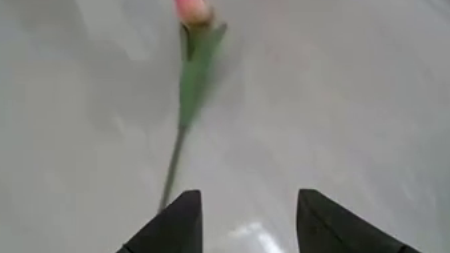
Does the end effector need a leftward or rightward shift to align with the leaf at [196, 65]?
left
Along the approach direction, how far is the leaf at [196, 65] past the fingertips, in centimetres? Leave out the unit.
28
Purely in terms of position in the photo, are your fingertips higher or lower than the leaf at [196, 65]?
lower
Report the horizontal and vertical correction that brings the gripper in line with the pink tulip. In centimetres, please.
left by 2, up by 3
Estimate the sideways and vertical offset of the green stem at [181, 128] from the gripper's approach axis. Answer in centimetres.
left by 3, down by 7
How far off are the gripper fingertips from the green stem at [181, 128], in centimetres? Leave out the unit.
27
